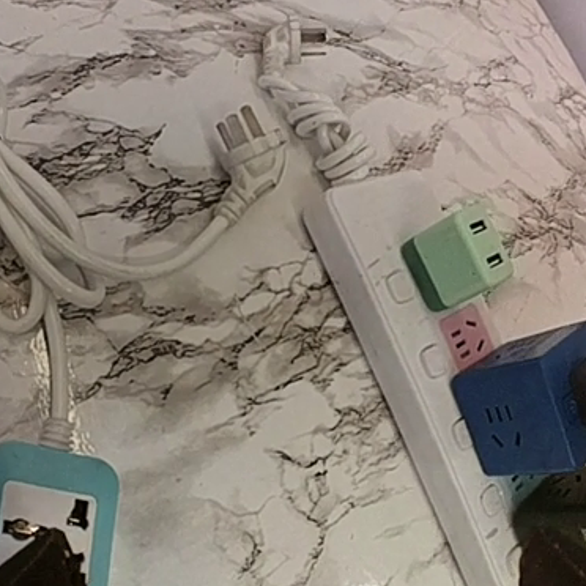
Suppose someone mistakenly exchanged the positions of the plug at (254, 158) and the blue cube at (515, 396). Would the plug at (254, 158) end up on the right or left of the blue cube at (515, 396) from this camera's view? right
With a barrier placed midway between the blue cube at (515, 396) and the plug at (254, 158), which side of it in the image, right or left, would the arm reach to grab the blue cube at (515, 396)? right
